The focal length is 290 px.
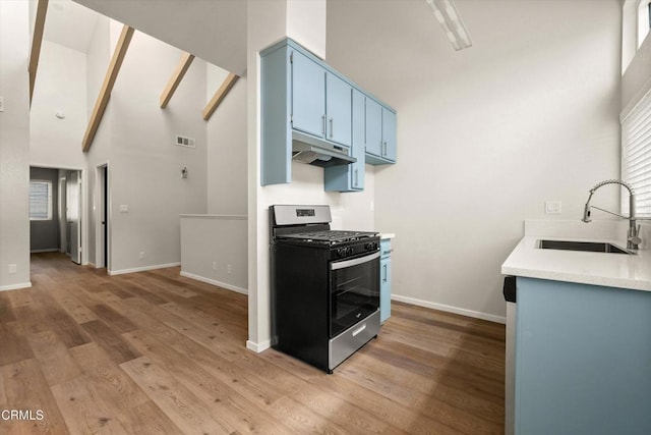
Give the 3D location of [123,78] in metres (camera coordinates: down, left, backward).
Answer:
(-2.60, 3.80, -5.39)

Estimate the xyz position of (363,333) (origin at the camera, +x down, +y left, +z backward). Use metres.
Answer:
(0.98, -0.32, -2.41)

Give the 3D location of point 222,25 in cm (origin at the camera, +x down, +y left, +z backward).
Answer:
(-243, 131, -364)

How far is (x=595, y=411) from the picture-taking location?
1.00m

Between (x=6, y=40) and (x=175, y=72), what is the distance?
2219 millimetres

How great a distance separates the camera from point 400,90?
3.56 m

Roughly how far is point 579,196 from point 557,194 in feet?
0.49

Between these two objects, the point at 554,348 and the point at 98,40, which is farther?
the point at 98,40

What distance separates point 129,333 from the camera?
2719 millimetres

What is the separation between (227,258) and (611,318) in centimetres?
421

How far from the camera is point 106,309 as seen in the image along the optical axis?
3398mm

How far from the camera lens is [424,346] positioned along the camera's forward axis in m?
2.44

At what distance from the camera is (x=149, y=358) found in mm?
2254

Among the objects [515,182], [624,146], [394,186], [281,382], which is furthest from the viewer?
[394,186]

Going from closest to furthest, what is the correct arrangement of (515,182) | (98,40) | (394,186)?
1. (515,182)
2. (394,186)
3. (98,40)

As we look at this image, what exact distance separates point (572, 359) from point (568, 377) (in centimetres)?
7

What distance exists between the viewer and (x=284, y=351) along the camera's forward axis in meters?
2.34

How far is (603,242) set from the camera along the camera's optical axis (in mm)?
2193

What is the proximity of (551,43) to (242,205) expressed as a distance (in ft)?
17.0

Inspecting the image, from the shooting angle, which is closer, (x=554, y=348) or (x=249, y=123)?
(x=554, y=348)

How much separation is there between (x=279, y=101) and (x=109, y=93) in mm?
4833

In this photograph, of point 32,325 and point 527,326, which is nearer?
point 527,326

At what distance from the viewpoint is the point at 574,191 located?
8.41 feet
